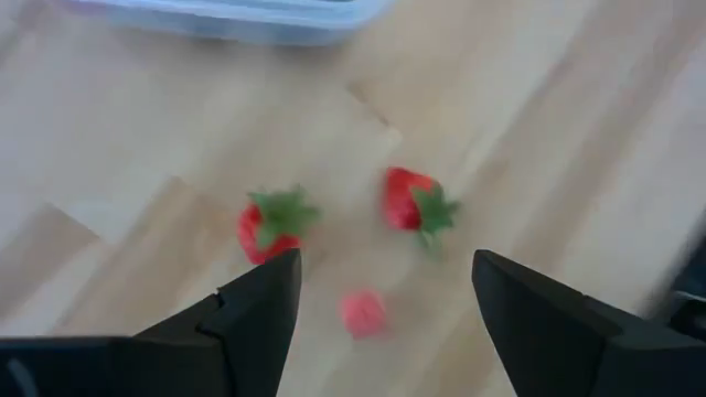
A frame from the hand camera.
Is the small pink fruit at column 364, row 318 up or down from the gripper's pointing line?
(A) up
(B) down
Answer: B
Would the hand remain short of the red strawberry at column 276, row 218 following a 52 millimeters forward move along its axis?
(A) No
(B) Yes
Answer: B
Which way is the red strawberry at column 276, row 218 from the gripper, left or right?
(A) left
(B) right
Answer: A
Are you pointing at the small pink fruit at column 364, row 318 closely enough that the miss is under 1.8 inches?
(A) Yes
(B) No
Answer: B
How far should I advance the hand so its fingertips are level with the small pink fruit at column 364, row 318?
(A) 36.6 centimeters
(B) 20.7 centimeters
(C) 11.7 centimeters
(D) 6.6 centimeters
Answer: D
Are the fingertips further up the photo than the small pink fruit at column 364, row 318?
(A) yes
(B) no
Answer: A
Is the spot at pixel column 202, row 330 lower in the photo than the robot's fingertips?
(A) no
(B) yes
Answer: B
